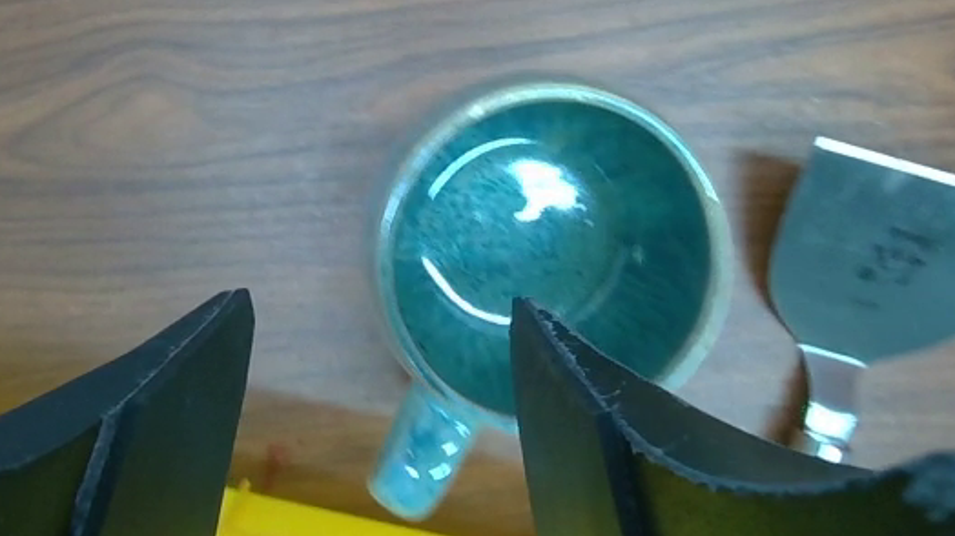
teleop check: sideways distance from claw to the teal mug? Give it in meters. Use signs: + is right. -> 0.055
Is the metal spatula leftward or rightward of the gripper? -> right
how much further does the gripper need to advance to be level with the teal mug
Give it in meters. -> 0.087
